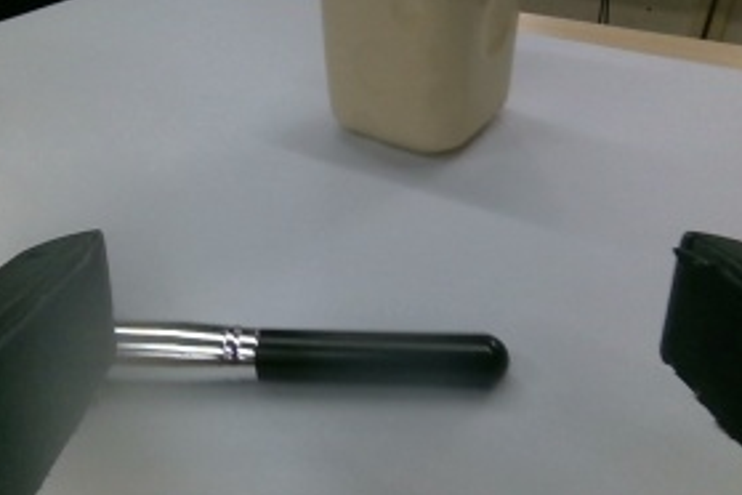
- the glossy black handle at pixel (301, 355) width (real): 1.5 centimetres
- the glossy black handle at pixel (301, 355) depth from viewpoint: 18.3 centimetres
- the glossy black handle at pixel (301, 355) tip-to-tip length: 7.8 centimetres
